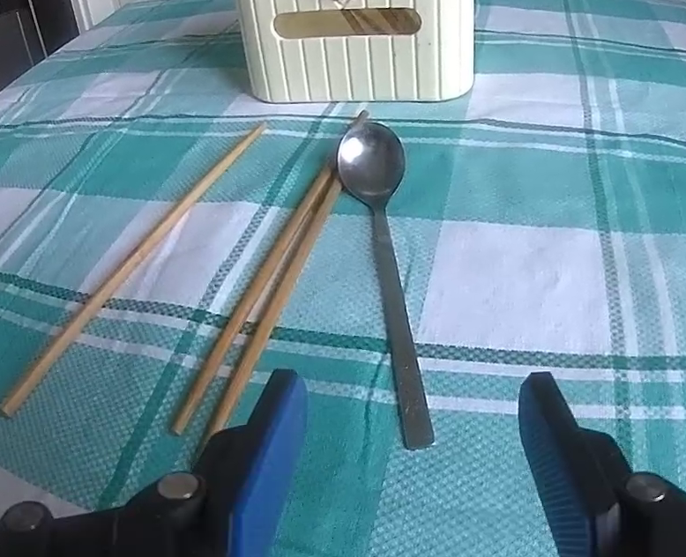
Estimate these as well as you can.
What is the distance between the camera and point (64, 380) in centimetres? Answer: 21.4
Give the depth of point (608, 172) relative to the camera. Give it in centimetres. Answer: 27.0
What depth does the camera see point (546, 350) at in centimetres? Answer: 19.7
Depth check: is point (35, 489) in front of point (610, 491) from the camera's point of view? Answer: No
How far is point (295, 201) from where the picture was taken in centimetres? Answer: 28.4
